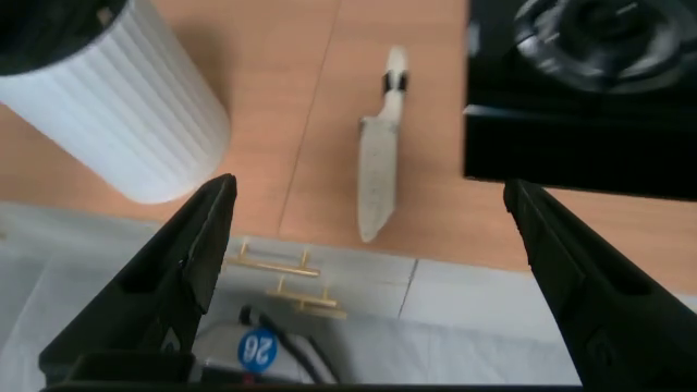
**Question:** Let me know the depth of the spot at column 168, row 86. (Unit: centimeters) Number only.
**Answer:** 33.5

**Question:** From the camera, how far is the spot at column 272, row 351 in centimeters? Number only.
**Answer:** 111.0

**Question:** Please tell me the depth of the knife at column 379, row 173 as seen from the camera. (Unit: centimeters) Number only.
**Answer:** 41.9

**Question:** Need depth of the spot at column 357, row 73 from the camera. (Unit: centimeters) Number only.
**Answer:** 49.8

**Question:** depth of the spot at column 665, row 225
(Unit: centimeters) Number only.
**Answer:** 38.0

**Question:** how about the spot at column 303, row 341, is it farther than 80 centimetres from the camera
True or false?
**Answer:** true

